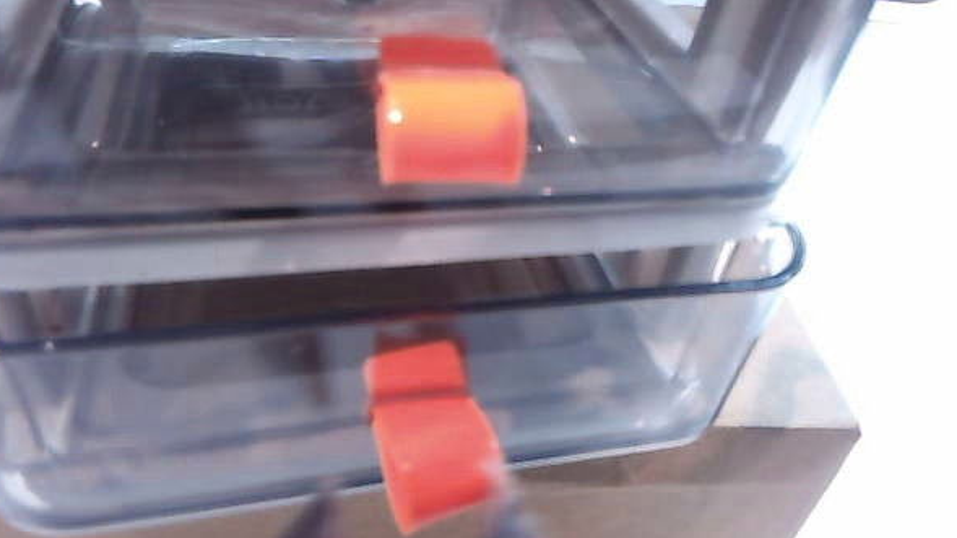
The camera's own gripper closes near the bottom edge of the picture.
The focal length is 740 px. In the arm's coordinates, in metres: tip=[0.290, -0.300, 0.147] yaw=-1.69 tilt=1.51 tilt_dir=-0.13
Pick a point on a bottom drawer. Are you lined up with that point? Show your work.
Bottom drawer: pixel (200, 418)
Going straight down, the gripper lands at: (412, 529)
Offset right in the picture ≈ -0.035 m
Offset up in the picture ≈ 0.022 m
Picture right, in the arm's axes = (cos(yaw), sin(yaw)) = (cos(-1.69), sin(-1.69)) = (-0.119, -0.993)
Picture up, in the arm's axes = (-sin(yaw), cos(yaw)) = (0.993, -0.119)
Move = offset right * picture right + offset up * picture up = -0.035 * (-0.119, -0.993) + 0.022 * (0.993, -0.119) = (0.026, 0.032) m
New position = tip + move = (0.290, -0.300) + (0.026, 0.032) = (0.316, -0.268) m
Distance to move = sqrt(0.026^2 + 0.032^2) = 0.041 m
Lined up (within 0.02 m)? 0.041 >= 0.02, so no
